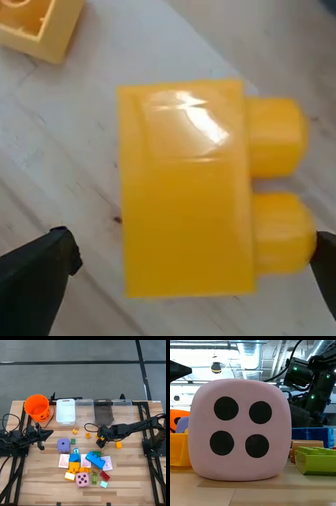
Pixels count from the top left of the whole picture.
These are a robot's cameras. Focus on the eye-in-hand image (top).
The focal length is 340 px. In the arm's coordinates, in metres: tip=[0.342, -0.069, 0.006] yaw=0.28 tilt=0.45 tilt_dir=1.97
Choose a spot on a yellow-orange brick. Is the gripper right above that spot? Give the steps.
Yellow-orange brick: pixel (204, 185)
Going straight down, the gripper lands at: (193, 243)
Error right in the image ~ 0.003 m
Error up in the image ~ 0.017 m
Image right, in the arm's axes = (cos(yaw), sin(yaw)) = (cos(0.28), sin(0.28)) = (0.961, 0.276)
Image up, in the arm's axes = (-sin(yaw), cos(yaw)) = (-0.276, 0.961)
Move = error right * image right + error up * image up = 0.003 * (0.961, 0.276) + 0.017 * (-0.276, 0.961) = (-0.002, 0.017) m
Goal = tip + move = (0.342, -0.069) + (-0.002, 0.017) = (0.340, -0.052) m
Length of the move = sqrt((-0.002)**2 + 0.017**2) = 0.017 m
Lined up (within 0.02 m)? 0.017 < 0.02, so yes
